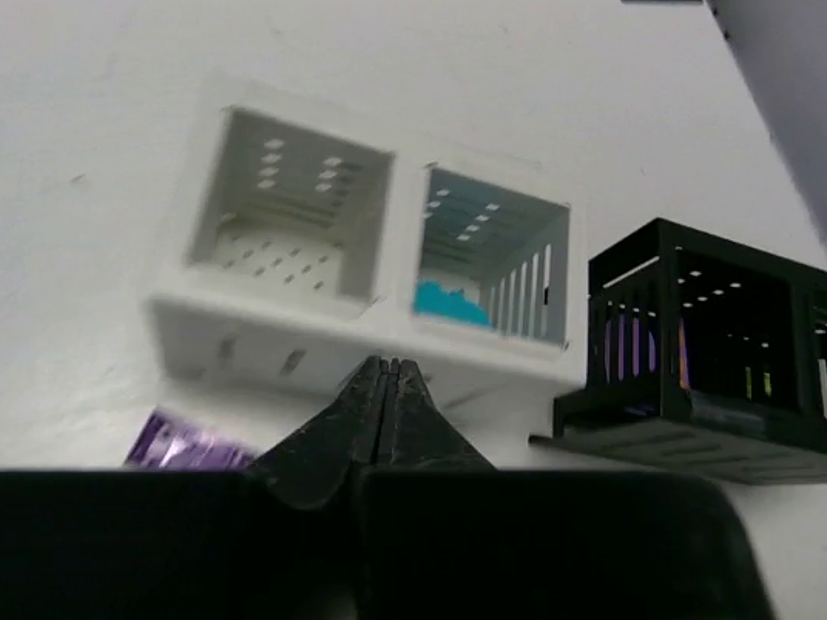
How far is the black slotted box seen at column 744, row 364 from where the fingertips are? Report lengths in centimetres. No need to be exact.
28 cm.
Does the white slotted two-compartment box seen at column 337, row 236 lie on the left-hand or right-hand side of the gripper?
Left.
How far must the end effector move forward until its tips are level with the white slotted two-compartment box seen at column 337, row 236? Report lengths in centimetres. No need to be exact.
18 cm.
